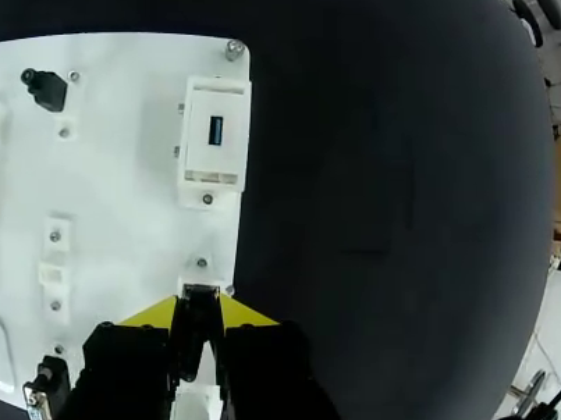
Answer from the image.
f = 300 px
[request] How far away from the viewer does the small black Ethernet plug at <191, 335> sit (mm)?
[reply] 99
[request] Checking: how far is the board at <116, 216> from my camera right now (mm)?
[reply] 128
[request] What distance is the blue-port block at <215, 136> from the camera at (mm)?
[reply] 120
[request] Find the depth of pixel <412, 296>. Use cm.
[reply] 19.0
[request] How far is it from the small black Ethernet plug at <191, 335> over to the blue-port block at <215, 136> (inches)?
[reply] 3.2
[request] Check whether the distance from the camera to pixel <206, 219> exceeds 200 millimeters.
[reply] No
